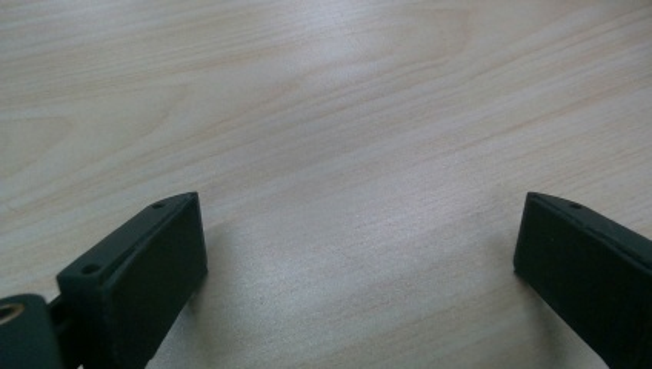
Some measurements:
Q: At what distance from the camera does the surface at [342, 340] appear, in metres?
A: About 0.098m.
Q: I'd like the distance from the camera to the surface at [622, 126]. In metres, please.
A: About 0.131m.
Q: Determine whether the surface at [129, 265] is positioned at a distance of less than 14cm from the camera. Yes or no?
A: Yes.
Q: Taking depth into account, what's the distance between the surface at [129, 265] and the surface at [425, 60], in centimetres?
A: About 13.7cm.
